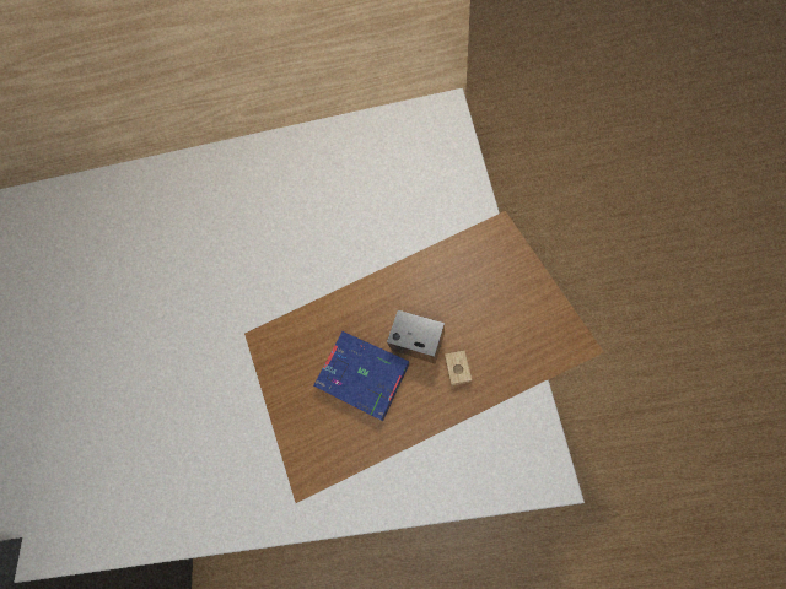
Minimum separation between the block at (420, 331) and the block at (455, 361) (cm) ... 1.5 cm
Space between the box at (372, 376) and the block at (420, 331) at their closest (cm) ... 1.0 cm
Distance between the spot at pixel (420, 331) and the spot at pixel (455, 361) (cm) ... 9.7 cm
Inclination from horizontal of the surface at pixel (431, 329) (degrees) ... 0°
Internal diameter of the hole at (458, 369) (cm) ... 2.1 cm
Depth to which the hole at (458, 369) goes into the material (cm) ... 2.0 cm
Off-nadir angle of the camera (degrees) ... 23°
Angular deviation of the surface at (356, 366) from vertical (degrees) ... 90°
